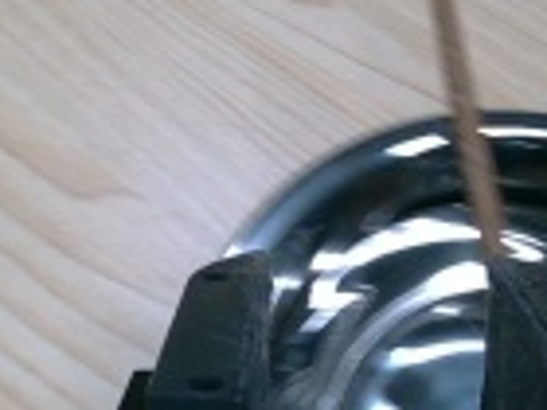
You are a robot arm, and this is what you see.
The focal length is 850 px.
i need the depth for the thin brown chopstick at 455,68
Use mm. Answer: 264
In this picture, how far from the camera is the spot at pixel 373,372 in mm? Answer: 178
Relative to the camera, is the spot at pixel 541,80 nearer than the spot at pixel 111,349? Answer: nope
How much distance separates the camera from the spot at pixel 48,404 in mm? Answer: 196
